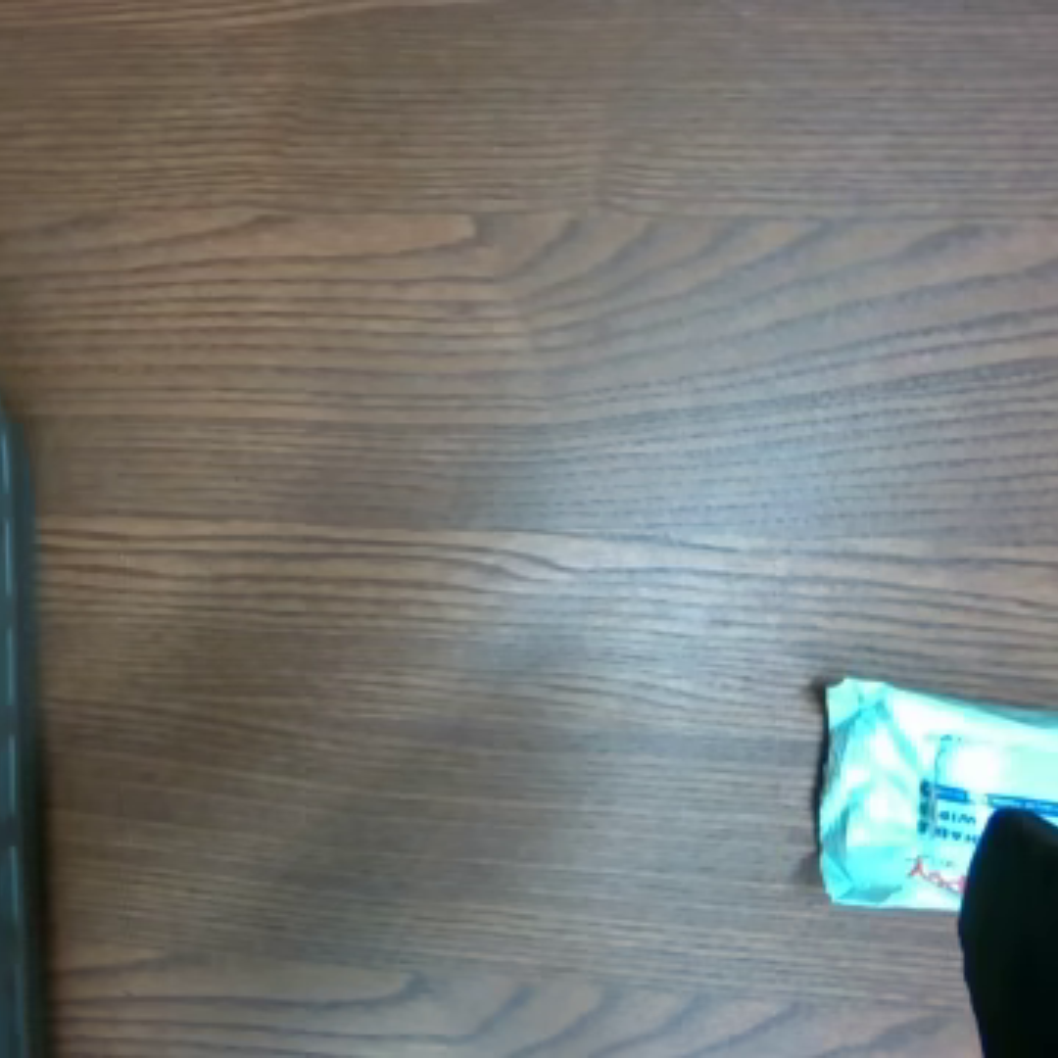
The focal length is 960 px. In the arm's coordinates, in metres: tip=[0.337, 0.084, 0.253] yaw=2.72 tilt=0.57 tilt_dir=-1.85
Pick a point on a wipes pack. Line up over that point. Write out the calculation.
Wipes pack: at (938, 759)
Where the gripper would land: (464, 702)
Offset right in the picture ≈ 0.158 m
Offset up in the picture ≈ -0.015 m
Picture right, in the arm's axes = (cos(yaw), sin(yaw)) = (cos(2.72), sin(2.72)) = (-0.912, 0.409)
Picture up, in the arm's axes = (-sin(yaw), cos(yaw)) = (-0.409, -0.912)
Move = offset right × picture right + offset up × picture up = 0.158 × (-0.912, 0.409) + (-0.015) × (-0.409, -0.912) = (-0.138, 0.078) m
New position = tip + move = (0.337, 0.084) + (-0.138, 0.078) = (0.199, 0.162) m
Length of the move = √((-0.138)² + 0.078²) = 0.159 m
Lined up before moving (within 0.02 m)? 0.159 ≥ 0.02, so no
